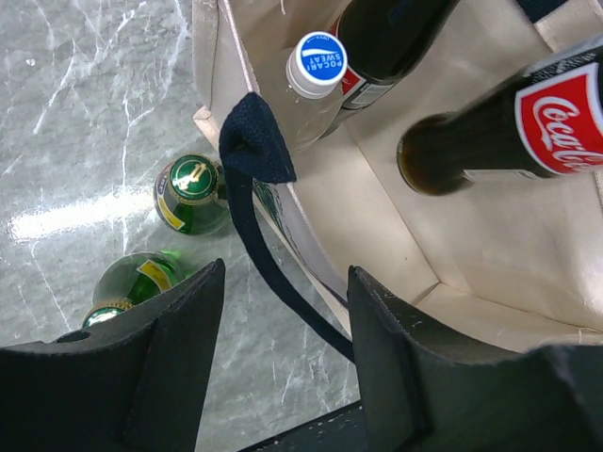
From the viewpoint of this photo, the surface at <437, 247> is 42.0 cm away.
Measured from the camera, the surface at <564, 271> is 27.5 cm away.
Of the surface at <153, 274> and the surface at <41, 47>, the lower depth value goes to the surface at <153, 274>.
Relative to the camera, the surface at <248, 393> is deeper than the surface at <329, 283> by 22.0 cm.
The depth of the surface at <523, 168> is 20.2 cm.
